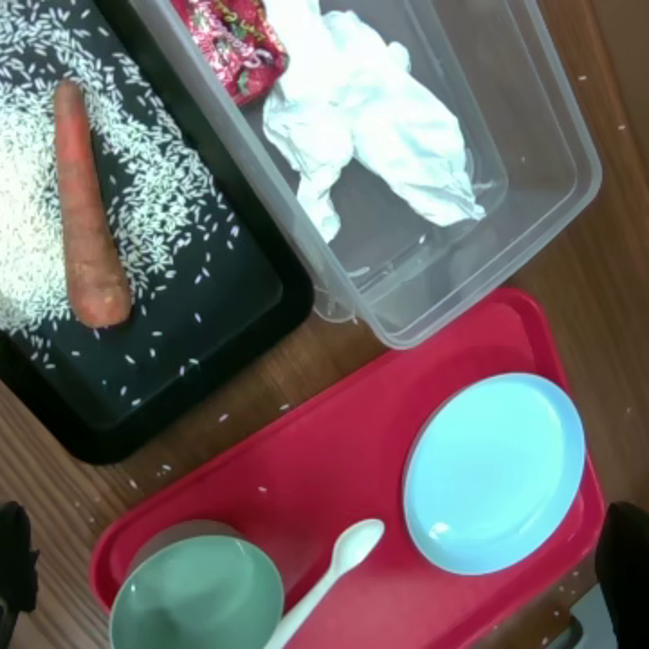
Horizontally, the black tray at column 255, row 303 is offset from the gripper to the left.
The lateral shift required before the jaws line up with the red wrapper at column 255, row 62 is 0.039 m to the left.
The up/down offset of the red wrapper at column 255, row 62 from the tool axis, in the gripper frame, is 0.061 m up.
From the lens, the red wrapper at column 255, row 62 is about 0.354 m away.
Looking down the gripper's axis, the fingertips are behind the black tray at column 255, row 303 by 0.309 m.
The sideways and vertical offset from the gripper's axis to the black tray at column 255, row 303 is 0.046 m to the left and 0.096 m down.
